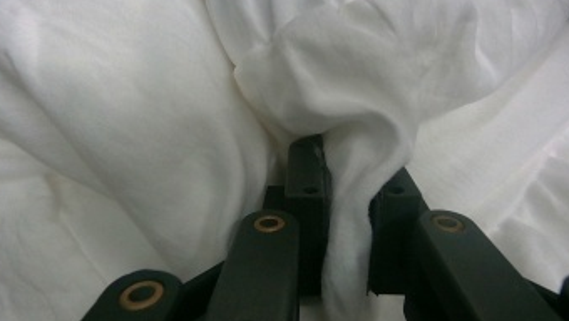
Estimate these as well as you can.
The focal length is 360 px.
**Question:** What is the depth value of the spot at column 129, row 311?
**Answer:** 5.6 centimeters

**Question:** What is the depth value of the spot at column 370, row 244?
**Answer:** 8.1 centimeters

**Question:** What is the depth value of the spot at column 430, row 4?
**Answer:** 9.4 centimeters

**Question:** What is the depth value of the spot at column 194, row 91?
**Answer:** 10.2 centimeters

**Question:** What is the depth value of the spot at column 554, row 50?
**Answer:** 13.0 centimeters

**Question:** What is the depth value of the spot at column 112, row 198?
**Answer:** 10.1 centimeters

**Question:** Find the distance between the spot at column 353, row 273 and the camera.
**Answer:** 8.0 centimeters

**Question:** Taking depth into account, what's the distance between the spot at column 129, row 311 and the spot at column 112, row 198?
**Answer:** 5.2 centimeters

